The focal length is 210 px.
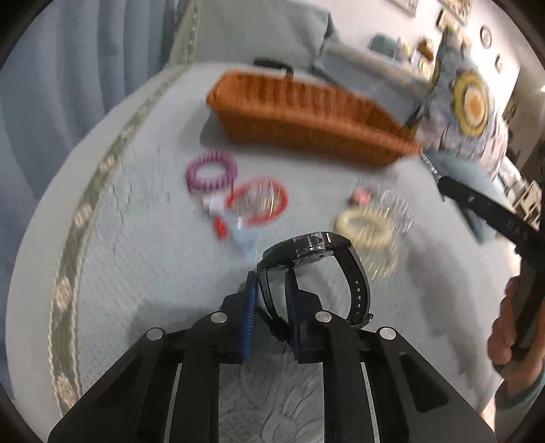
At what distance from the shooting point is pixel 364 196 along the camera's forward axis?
209 mm

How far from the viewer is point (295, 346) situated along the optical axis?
0.214 feet

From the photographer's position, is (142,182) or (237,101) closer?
(142,182)

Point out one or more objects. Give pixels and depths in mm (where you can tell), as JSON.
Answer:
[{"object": "small blue clip", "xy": [245, 239], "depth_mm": 164}, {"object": "basket", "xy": [307, 112]}, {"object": "black watch", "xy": [308, 246], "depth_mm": 100}, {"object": "red ring", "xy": [260, 200]}, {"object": "cream coil tie", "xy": [364, 226]}, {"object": "clear bead bracelet", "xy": [396, 211]}]

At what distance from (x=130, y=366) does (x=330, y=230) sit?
0.177m

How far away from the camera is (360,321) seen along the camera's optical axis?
0.106 metres

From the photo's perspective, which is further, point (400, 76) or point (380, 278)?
point (400, 76)

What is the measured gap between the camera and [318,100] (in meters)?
0.323

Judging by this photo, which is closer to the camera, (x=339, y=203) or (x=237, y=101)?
(x=339, y=203)

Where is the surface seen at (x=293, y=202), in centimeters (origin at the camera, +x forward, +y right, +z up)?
(19.8, 2.0, 2.2)

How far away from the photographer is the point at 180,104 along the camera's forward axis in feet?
1.029

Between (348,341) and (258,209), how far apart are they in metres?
0.141

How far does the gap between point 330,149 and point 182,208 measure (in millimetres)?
186

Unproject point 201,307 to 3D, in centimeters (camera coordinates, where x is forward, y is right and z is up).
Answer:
(12.6, -4.7, -5.5)

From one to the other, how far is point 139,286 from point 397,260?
0.736ft

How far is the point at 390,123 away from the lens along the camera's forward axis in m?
0.282

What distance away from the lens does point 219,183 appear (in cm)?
19.1

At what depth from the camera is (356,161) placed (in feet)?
0.863
